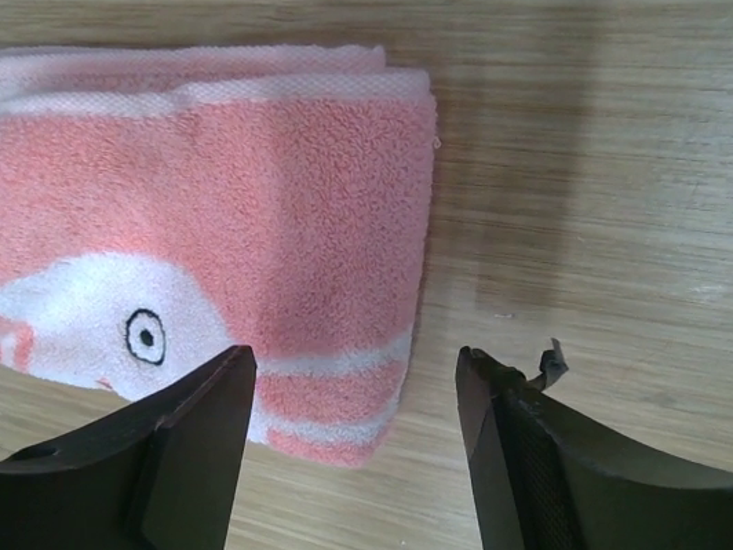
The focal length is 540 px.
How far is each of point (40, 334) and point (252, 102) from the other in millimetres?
115

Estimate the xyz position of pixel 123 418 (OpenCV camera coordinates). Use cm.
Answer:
(-4.4, 2.6, 9.6)

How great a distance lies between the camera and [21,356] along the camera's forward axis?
190 millimetres

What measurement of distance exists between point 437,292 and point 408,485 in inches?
3.42

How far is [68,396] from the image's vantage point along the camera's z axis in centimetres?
25.2

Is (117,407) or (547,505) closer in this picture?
(547,505)

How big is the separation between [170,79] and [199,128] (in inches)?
0.74

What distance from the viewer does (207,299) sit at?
163mm

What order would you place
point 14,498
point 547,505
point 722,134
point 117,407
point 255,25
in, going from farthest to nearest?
point 117,407 → point 255,25 → point 722,134 → point 547,505 → point 14,498

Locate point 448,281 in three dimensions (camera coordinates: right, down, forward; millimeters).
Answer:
(25, 2, 164)

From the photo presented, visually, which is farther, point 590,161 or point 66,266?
point 66,266

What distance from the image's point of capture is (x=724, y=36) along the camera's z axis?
0.386 feet

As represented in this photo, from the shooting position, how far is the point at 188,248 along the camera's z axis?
0.157m

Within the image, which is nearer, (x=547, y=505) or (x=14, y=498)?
(x=14, y=498)

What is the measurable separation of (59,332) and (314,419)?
0.095 meters

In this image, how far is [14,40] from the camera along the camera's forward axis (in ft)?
0.573

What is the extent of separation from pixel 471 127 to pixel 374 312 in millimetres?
55

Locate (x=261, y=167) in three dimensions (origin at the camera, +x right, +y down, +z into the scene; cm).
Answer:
(-2.7, -2.7, 13.9)

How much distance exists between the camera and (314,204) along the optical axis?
139 millimetres

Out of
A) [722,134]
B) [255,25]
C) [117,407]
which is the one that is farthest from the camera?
[117,407]

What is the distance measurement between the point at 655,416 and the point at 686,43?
0.341 feet

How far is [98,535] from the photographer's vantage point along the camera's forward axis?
0.070m

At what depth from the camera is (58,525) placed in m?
0.062
